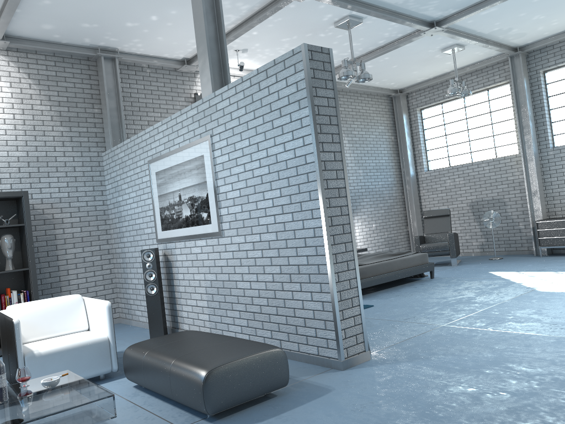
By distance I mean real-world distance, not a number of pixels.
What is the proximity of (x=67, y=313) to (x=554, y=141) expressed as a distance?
29.5 ft

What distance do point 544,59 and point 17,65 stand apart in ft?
29.5

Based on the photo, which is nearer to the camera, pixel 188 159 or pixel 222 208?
pixel 222 208

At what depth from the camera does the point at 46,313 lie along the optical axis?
4.45m

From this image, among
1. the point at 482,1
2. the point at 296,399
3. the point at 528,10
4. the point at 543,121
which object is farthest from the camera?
the point at 543,121

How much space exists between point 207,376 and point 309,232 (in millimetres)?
1403

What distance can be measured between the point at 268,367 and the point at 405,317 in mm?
2511

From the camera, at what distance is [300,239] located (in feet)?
12.9

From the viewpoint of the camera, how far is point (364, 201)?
35.4 feet

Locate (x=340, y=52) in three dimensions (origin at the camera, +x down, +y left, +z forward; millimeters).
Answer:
(-2768, -1009, 8480)

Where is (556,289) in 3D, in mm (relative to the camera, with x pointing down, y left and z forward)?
(922, -3280, 5858)

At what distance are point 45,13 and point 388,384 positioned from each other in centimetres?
567

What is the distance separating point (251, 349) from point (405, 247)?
8.86 m

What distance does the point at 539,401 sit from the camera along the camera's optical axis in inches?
107

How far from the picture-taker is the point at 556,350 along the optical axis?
3.56 m

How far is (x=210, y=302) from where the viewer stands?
16.8ft

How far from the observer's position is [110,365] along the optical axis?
4159 millimetres

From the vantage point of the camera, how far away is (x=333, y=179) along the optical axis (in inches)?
150

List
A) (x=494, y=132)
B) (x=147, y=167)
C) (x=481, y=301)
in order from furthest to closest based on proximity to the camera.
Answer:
(x=494, y=132) → (x=147, y=167) → (x=481, y=301)

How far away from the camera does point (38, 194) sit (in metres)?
6.63

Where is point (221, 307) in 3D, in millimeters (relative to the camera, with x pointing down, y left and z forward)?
(962, 617, 4948)

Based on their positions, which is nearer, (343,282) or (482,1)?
(343,282)

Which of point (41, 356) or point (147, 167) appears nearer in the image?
point (41, 356)
